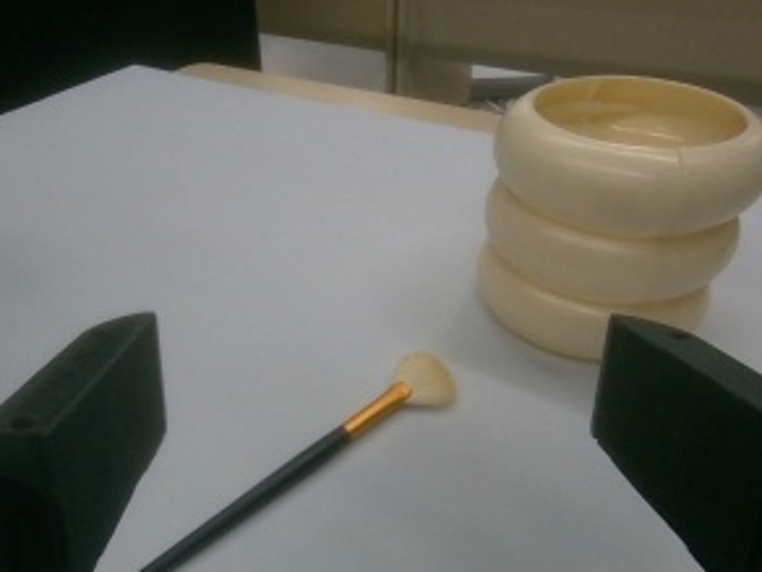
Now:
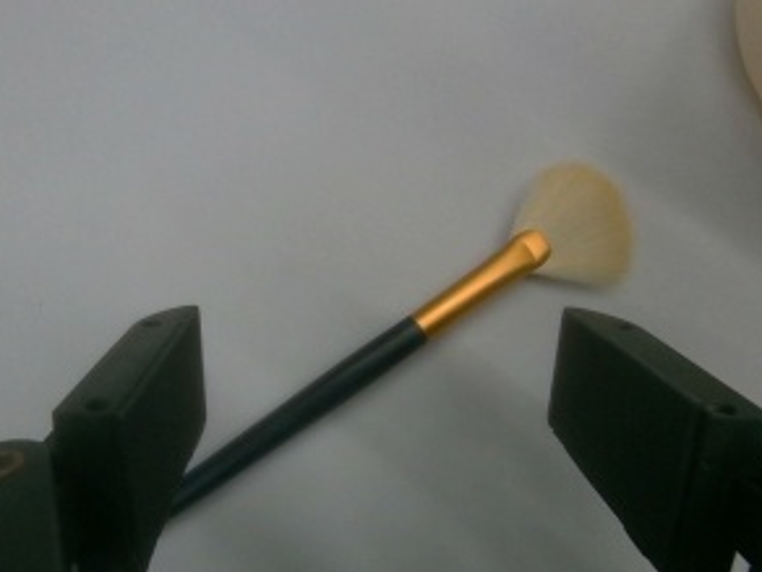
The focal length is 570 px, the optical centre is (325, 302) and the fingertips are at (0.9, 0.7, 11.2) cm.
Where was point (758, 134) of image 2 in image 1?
[512, 340]
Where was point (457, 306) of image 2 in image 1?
[367, 419]
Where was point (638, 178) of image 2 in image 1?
[455, 359]
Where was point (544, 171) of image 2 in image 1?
[405, 356]
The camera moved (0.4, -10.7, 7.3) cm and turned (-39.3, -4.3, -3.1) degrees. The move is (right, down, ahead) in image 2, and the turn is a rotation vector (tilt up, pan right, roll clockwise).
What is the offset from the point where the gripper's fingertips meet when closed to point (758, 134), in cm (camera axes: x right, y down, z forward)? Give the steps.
Match in image 1: (512, 340)
Lens distortion: small
Corrected for the turn = (512, 340) rotated by (39.3, 4.3, 3.1) degrees = (620, -95)
Shift in y = -95 - 134 = -229 px
Pixels from centre = -95 - 302 = -397 px
Depth = (focal length · move down - pixels from centre · move ahead) / shift = (570 · (-10.7) - (-397) · 7.3) / (-229) = (-6099 - (-2898.1)) / (-229) = -3200.9 / (-229) = 14.0 cm
Right of the camera ≈ 10.8 cm
Down from the camera ≈ -4.2 cm
Offset = (right, down, depth) - fingertips = (10.8, -4.2, 14.0) - (0.9, 0.7, 11.2) = (9.9, -4.9, 2.8) cm
Between the fingers? no
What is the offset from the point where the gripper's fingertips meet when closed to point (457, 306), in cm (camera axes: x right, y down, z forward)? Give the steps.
Match in image 1: (367, 419)
Lens distortion: small
Corrected for the turn = (367, 419) rotated by (39.3, 4.3, 3.1) degrees = (424, 6)
Shift in y = 6 - 306 = -300 px
Pixels from centre = 6 - 302 = -296 px
Depth = (focal length · move down - pixels from centre · move ahead) / shift = (570 · (-10.7) - (-296) · 7.3) / (-300) = (-6099 - (-2160.8)) / (-300) = -3938.2 / (-300) = 13.1 cm
Right of the camera = (x - centre x) · depth / focal length = (457 - 325) · 13.1 / 570 = 3.0 cm
Down from the camera = (y - centre y) · depth / focal length = (306 - 302) · 13.1 / 570 = 0.1 cm
Offset = (right, down, depth) - fingertips = (3.0, 0.1, 13.1) - (0.9, 0.7, 11.2) = (2.1, -0.6, 1.9) cm
Between the fingers? no
